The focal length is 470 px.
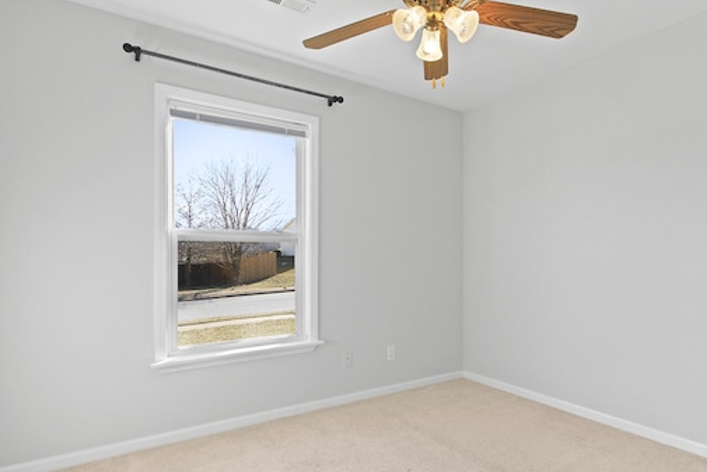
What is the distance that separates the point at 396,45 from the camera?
311 centimetres

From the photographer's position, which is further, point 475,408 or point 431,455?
point 475,408

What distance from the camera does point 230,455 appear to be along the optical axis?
2688 mm

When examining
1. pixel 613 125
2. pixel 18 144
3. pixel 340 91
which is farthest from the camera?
pixel 340 91

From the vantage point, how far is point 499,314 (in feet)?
12.8

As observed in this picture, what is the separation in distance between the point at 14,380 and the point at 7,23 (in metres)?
1.84

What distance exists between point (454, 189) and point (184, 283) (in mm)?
2445

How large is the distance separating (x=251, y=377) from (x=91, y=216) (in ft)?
4.58

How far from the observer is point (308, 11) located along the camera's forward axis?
9.00 ft

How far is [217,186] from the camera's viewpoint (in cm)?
325

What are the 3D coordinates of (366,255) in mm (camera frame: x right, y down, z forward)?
(109, 161, 3756)

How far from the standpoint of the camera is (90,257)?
2.74 meters

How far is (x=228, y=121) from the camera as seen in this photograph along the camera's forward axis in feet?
10.6

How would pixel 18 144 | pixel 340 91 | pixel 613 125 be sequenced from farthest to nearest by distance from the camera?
pixel 340 91, pixel 613 125, pixel 18 144

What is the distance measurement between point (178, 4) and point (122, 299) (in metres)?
1.69

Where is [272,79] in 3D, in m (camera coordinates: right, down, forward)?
(-0.55, -1.08, 3.35)

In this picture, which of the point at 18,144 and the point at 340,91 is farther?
the point at 340,91

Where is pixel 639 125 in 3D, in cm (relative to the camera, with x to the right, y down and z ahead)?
(185, -71, 292)

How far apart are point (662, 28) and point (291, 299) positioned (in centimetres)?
301

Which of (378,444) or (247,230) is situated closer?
(378,444)

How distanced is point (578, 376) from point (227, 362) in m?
2.46

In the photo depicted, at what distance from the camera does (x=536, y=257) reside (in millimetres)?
3599

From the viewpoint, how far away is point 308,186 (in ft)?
11.6
